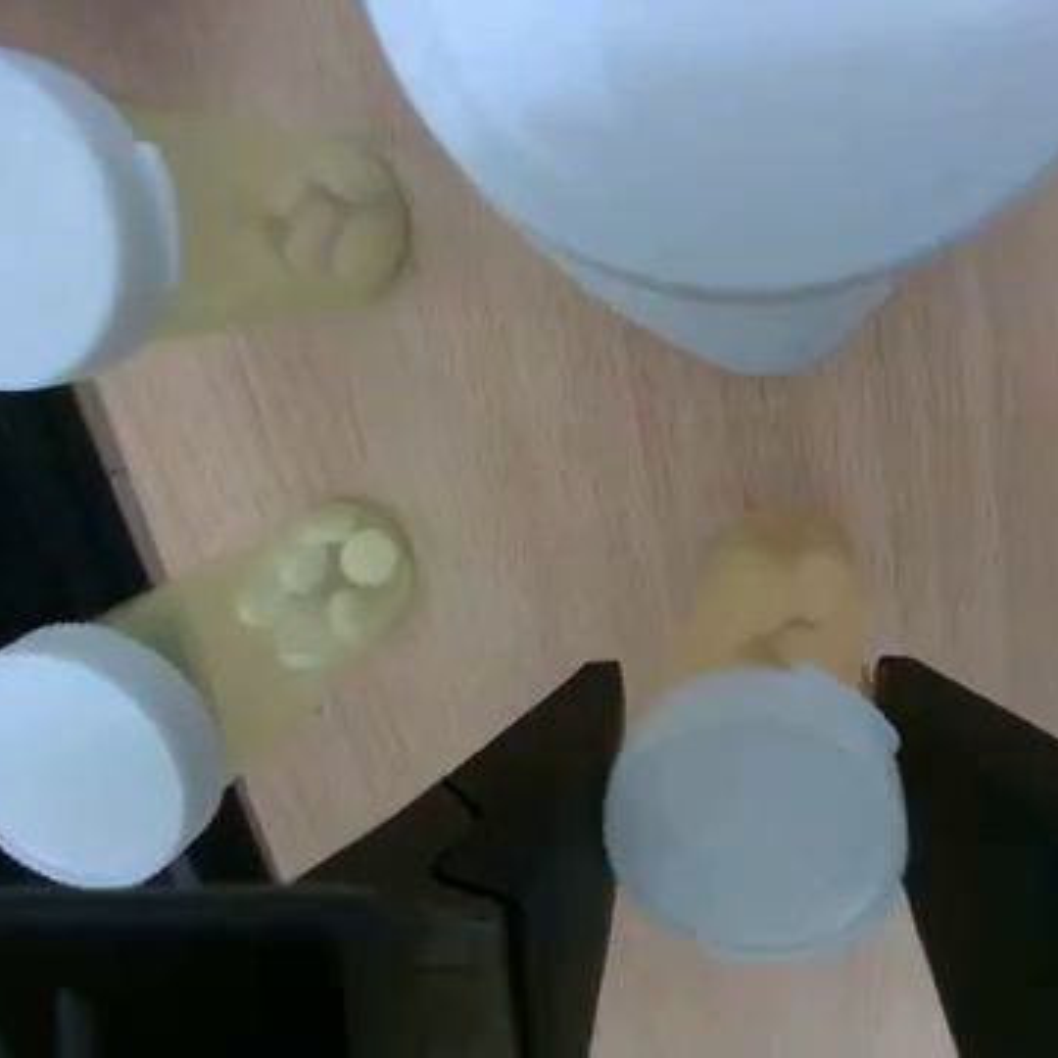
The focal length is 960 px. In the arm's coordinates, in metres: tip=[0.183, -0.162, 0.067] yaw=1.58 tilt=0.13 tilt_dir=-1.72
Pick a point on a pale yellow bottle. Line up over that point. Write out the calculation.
Pale yellow bottle: pixel (756, 733)
Spot straight below the gripper: (747, 704)
Gap right in the image ~ 0.001 m
Gap up in the image ~ 0.013 m, ignoring height (the point only appears below the landing spot because of the viewpoint)
Image right, in the arm's axes = (cos(yaw), sin(yaw)) = (cos(1.58), sin(1.58)) = (-0.009, 1.000)
Image up, in the arm's axes = (-sin(yaw), cos(yaw)) = (-1.000, -0.009)
Move = gap right * image right + gap up * image up = 0.001 * (-0.009, 1.000) + 0.013 * (-1.000, -0.009) = (-0.013, 0.001) m
Target = tip + move = (0.183, -0.162) + (-0.013, 0.001) = (0.170, -0.161) m
Length of the move = sqrt((-0.013)**2 + 0.001**2) = 0.013 m
Lined up before the move (within 0.02 m)? 0.013 < 0.02, so yes
